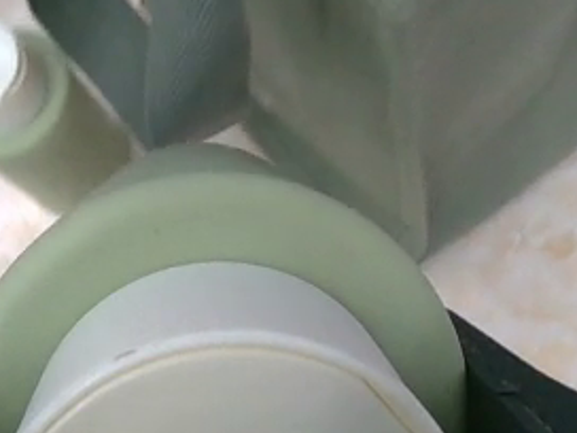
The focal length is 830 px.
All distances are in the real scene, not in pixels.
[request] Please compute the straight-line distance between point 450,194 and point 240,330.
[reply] It's about 32.4 cm.
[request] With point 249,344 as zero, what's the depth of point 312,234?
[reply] Point 312,234 sits 3.0 cm further back.
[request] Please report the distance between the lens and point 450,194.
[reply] Maybe 39.6 cm.
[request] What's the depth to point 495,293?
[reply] That's 48.0 cm.
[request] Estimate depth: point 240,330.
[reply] 8.3 cm, roughly.
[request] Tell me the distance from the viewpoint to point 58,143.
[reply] Looks like 41.1 cm.
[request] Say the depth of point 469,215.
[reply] It's roughly 45.2 cm from the lens.
